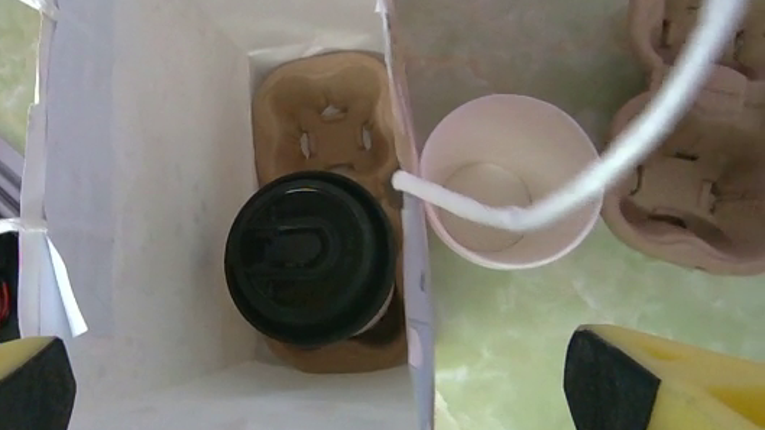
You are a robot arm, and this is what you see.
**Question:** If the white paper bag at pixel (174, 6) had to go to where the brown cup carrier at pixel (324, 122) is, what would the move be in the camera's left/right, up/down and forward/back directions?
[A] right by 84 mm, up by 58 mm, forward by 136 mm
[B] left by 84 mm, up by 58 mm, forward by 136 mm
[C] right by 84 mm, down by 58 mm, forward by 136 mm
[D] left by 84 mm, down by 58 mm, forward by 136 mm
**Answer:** C

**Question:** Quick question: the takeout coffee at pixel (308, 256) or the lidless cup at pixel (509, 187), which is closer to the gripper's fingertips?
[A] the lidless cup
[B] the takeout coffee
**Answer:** B

